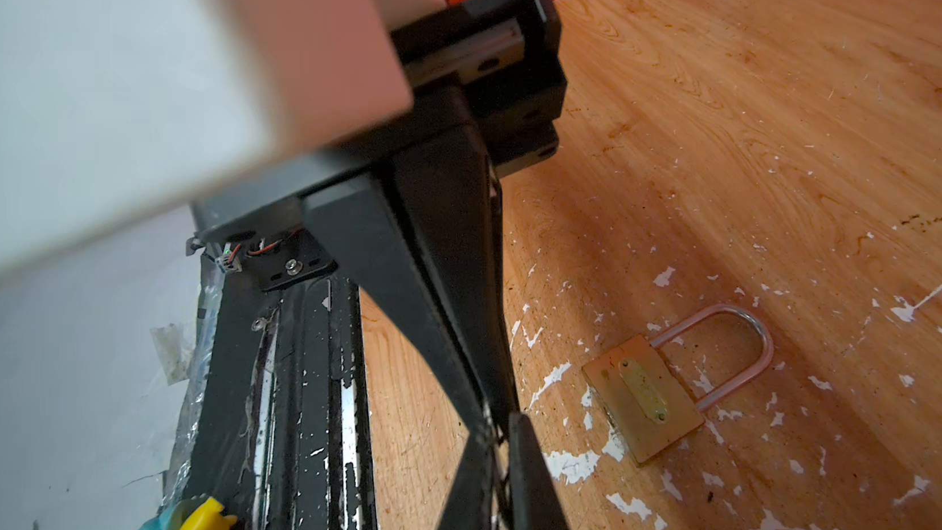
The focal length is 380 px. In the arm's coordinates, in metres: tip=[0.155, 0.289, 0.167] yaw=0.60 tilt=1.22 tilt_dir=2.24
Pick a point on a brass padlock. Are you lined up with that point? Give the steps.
Brass padlock: at (641, 401)
Going straight down, the gripper lands at: (546, 520)
Offset right in the picture ≈ 0.061 m
Offset up in the picture ≈ 0.049 m
Picture right, in the arm's axes = (cos(yaw), sin(yaw)) = (cos(0.60), sin(0.60)) = (0.825, 0.565)
Picture up, in the arm's axes = (-sin(yaw), cos(yaw)) = (-0.565, 0.825)
Move = offset right × picture right + offset up × picture up = 0.061 × (0.825, 0.565) + 0.049 × (-0.565, 0.825) = (0.023, 0.075) m
Goal = tip + move = (0.155, 0.289) + (0.023, 0.075) = (0.178, 0.364) m
Length of the move = √(0.023² + 0.075²) = 0.078 m
Lined up (within 0.02 m)? 0.078 ≥ 0.02, so no
